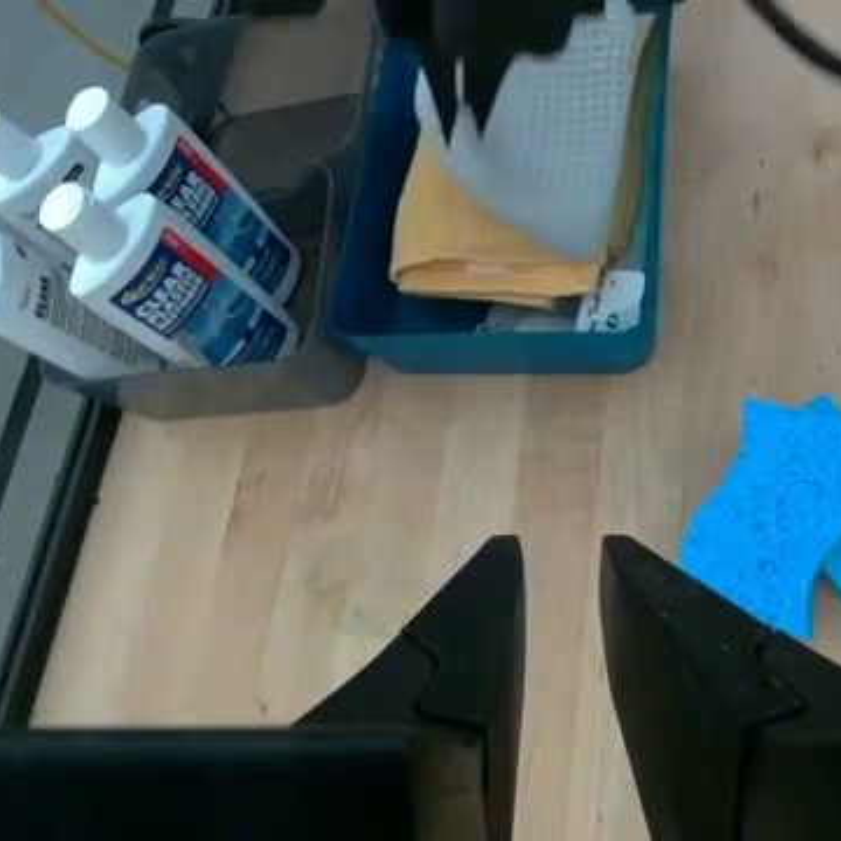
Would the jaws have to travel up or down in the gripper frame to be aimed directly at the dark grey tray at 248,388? Down
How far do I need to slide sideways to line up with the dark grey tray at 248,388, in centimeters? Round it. Left by 15 cm
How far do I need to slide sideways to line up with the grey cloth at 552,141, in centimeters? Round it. Right by 2 cm
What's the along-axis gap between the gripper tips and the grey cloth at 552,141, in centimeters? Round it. 31 cm
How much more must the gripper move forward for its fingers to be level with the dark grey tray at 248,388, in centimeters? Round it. 35 cm
